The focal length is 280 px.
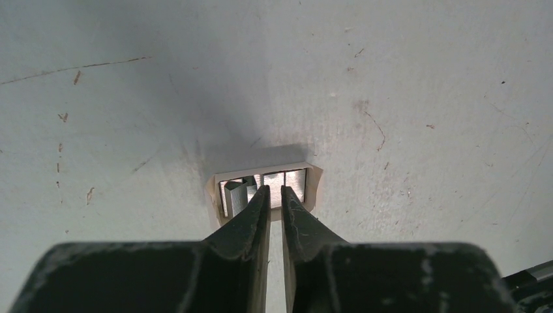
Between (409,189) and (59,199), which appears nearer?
(59,199)

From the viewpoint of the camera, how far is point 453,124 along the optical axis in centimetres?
18.6

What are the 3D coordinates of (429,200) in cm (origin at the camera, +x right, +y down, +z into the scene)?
(12.0, 3.4, 22.1)

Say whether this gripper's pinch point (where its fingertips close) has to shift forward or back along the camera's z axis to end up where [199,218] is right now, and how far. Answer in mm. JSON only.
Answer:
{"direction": "forward", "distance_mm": 19}

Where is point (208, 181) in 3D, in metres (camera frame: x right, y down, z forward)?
(-0.039, 0.014, 0.157)

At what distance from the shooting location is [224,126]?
143mm

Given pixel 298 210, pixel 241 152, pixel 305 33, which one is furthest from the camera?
pixel 241 152

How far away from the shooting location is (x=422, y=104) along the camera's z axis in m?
0.169

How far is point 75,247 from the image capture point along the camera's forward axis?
0.111 feet

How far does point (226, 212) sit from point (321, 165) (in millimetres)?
64

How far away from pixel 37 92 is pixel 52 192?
0.165ft

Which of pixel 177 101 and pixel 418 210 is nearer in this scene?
pixel 177 101

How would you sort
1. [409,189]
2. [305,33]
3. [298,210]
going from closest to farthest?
[298,210], [305,33], [409,189]

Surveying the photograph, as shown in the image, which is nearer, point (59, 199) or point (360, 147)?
point (59, 199)

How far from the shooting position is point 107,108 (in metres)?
0.123

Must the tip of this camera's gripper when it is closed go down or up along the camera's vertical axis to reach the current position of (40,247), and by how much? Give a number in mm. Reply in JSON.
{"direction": "down", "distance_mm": 31}

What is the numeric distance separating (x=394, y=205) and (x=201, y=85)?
0.539ft

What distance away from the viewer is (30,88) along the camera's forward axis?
0.112 metres

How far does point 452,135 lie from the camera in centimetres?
19.0

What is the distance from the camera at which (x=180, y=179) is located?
0.152 meters

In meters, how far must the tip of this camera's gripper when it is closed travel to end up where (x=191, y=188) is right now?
0.047

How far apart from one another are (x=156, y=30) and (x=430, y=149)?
7.06 inches

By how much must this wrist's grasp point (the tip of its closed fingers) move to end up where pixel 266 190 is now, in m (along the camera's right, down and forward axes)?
(-0.004, -0.002, -0.014)

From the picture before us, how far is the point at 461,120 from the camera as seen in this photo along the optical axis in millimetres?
185

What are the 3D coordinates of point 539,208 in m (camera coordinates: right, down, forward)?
(0.260, 0.051, 0.276)

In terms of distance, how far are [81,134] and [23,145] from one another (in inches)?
0.95
